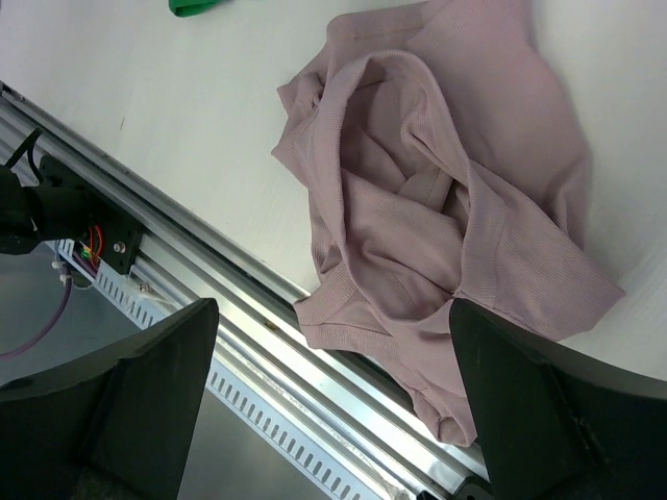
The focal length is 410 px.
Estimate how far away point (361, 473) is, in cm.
37.0
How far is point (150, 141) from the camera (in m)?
0.44
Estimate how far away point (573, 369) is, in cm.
8.1
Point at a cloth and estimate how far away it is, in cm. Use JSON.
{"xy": [431, 140], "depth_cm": 27.9}
